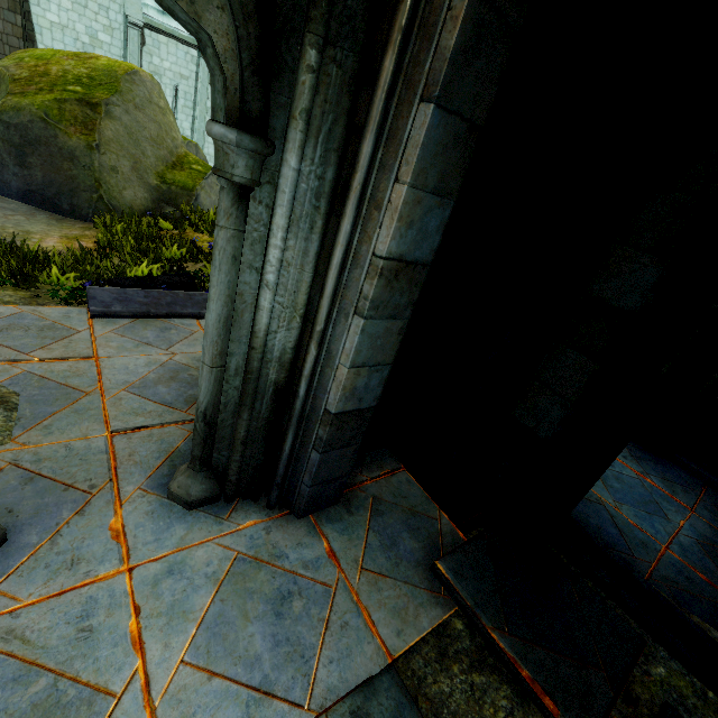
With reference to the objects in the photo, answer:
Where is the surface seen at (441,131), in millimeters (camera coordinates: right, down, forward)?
(349, -960, 1518)

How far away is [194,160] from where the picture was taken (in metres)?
11.0

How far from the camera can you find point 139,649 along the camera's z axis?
1.71m

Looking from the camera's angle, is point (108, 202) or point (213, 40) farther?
point (108, 202)

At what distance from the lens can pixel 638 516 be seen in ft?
12.6

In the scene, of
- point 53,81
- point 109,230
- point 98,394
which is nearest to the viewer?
point 98,394

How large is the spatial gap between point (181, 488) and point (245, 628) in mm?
929

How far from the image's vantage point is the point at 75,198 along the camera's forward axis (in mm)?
7758

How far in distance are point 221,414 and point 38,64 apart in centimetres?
1221

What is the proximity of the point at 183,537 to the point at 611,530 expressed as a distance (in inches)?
151

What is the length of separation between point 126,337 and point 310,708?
12.0ft

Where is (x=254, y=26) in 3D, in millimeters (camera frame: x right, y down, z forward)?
(-380, -1203, 1299)

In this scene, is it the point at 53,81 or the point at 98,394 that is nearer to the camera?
the point at 98,394

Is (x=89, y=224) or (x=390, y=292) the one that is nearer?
(x=390, y=292)

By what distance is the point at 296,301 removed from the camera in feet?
6.19

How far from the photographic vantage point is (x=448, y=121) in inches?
59.4

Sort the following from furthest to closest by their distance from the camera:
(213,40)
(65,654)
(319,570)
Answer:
(319,570) > (65,654) > (213,40)

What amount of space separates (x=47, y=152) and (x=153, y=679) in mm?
10288

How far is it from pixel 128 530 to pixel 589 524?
12.8 ft

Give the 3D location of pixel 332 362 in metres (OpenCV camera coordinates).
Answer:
(-0.15, 0.02, 2.03)

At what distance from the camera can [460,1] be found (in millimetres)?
1301

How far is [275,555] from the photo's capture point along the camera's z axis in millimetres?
2287

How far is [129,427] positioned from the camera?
2.81 metres
